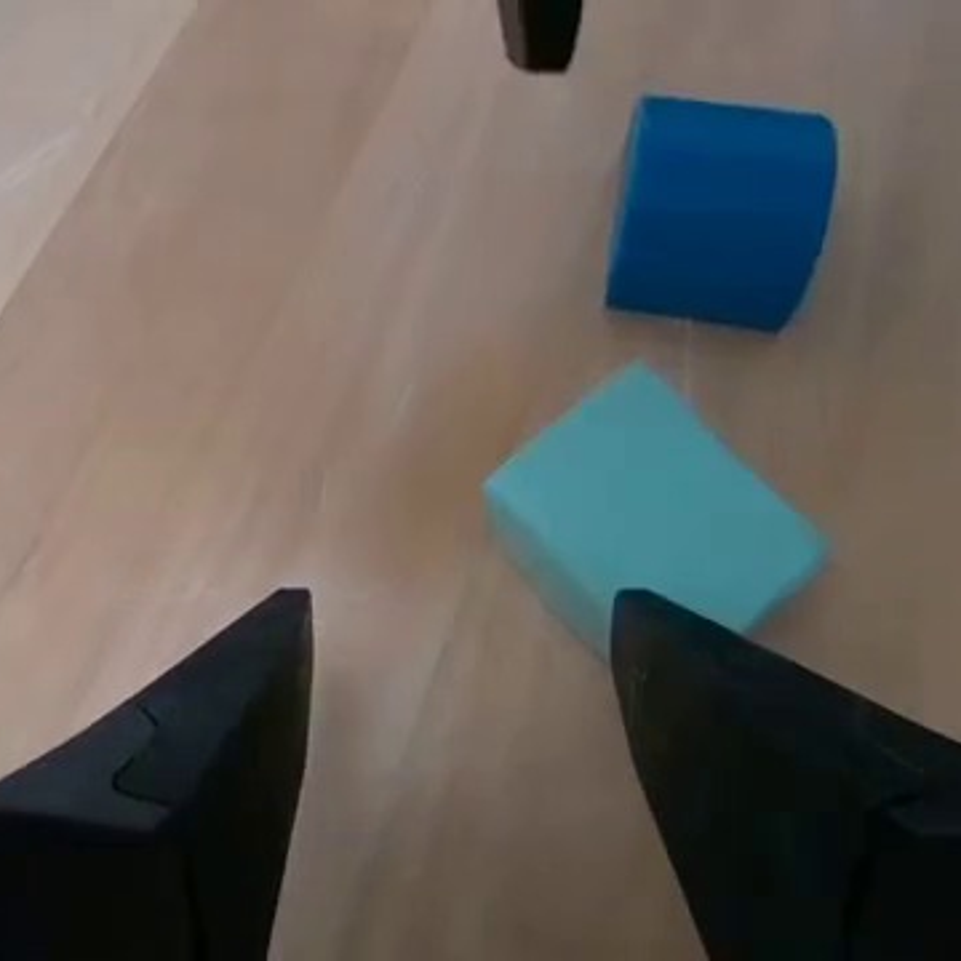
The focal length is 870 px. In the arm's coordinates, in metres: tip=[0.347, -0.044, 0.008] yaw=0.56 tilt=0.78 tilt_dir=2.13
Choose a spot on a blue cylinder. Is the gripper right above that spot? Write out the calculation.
Blue cylinder: at (722, 212)
Where the gripper would land: (446, 668)
Error right in the picture ≈ 0.043 m
Error up in the picture ≈ 0.064 m
Picture right, in the arm's axes = (cos(yaw), sin(yaw)) = (cos(0.56), sin(0.56)) = (0.847, 0.531)
Picture up, in the arm's axes = (-sin(yaw), cos(yaw)) = (-0.531, 0.847)
Move = error right × picture right + error up × picture up = 0.043 × (0.847, 0.531) + 0.064 × (-0.531, 0.847) = (0.002, 0.077) m
New position = tip + move = (0.347, -0.044) + (0.002, 0.077) = (0.349, 0.033) m
Distance to move = √(0.002² + 0.077²) = 0.077 m
Lined up (within 0.02 m)? 0.077 ≥ 0.02, so no
